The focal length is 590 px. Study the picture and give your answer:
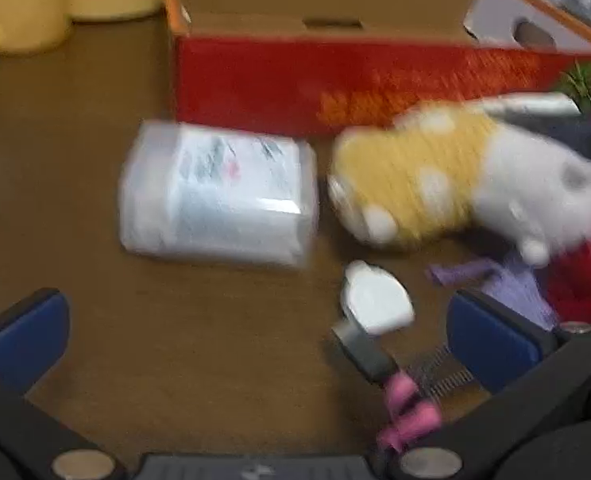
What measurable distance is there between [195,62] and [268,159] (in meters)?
0.089

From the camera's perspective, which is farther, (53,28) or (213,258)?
(53,28)

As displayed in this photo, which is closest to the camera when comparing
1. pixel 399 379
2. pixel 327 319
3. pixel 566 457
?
pixel 566 457

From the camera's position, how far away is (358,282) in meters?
0.249

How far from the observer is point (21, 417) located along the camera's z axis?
70mm

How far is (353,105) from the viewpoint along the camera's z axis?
352 mm

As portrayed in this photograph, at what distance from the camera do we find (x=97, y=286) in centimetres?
25.0

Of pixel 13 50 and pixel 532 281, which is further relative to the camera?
pixel 13 50

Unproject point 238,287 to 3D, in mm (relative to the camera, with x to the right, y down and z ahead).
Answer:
(-25, 21, 261)

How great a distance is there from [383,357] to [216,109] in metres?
0.190

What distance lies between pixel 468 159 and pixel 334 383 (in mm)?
121

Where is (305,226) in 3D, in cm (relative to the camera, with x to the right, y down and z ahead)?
(0.4, -0.6, 25.0)

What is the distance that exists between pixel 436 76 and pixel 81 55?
283 millimetres

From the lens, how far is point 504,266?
27.5 cm

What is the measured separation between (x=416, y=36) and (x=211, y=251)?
394 mm

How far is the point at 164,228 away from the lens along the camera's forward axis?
245 mm

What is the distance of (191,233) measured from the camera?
0.247m

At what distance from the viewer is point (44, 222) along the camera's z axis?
0.279 meters

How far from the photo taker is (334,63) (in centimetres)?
32.9

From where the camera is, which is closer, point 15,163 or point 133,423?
point 133,423

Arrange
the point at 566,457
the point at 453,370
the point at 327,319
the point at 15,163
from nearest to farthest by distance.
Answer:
the point at 566,457
the point at 453,370
the point at 327,319
the point at 15,163

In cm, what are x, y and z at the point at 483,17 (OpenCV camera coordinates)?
(19.3, -21.8, 54.5)

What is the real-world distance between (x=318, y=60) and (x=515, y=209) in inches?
5.62
